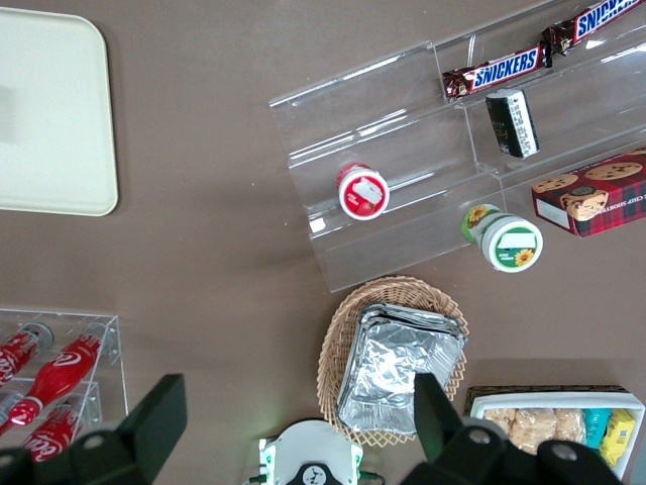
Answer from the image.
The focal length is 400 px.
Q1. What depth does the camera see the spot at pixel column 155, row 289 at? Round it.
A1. 63 cm

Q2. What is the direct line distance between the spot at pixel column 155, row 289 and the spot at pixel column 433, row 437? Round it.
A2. 59 cm

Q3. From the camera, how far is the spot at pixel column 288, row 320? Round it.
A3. 65 cm

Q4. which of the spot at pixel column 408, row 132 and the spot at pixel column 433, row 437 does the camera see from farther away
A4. the spot at pixel column 408, row 132

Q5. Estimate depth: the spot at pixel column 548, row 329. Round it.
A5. 67 cm

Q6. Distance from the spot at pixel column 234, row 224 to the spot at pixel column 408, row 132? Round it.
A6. 29 cm

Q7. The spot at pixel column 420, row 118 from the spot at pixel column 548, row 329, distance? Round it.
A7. 42 cm

